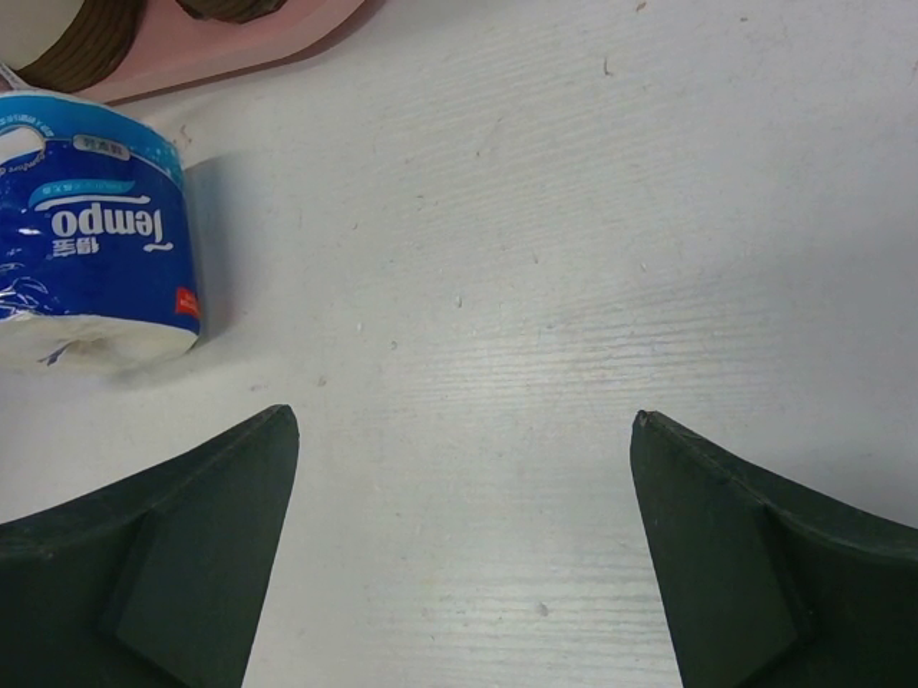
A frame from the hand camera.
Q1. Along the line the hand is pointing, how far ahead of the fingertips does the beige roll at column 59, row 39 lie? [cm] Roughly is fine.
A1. I'd say 25 centimetres.

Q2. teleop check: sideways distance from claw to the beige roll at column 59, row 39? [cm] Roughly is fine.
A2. From here, 22 centimetres to the left.

